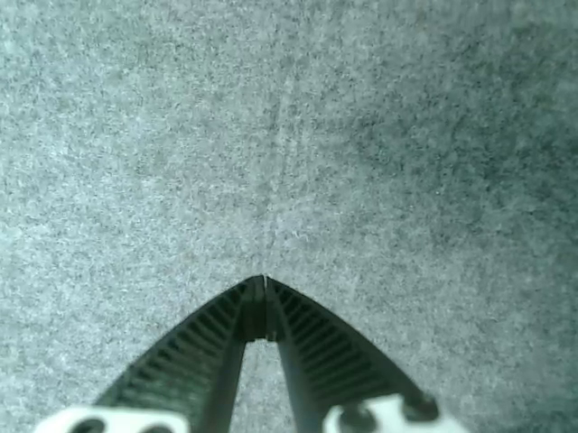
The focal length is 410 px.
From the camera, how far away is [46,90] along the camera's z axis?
0.205 m

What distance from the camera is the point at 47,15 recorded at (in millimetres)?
198

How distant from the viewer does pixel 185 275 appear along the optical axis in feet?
0.696

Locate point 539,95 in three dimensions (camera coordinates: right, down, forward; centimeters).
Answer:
(10.8, -5.3, 17.5)

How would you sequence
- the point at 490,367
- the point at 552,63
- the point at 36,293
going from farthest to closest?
the point at 36,293 > the point at 490,367 > the point at 552,63

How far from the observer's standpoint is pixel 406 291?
0.197 meters

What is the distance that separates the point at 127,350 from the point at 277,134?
14.4 cm

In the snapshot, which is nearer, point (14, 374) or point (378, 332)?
point (378, 332)

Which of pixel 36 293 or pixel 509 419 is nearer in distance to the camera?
pixel 509 419

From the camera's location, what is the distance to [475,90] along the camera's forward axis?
0.585ft

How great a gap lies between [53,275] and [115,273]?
36 millimetres

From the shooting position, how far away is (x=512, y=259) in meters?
0.189

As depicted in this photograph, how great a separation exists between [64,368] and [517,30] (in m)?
0.284

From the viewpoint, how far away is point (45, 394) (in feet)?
0.774

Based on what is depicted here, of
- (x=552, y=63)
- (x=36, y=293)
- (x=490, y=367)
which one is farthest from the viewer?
(x=36, y=293)

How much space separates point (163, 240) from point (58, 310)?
7.6 centimetres

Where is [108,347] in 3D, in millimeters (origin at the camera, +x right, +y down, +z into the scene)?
(-99, 72, 226)

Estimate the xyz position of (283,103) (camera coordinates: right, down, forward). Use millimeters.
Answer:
(-2, -53, 190)

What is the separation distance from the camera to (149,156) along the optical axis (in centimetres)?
20.3

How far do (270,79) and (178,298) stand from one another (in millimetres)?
120

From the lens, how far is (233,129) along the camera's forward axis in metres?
0.195

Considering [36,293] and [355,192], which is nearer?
[355,192]

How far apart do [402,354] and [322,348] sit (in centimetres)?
11.8
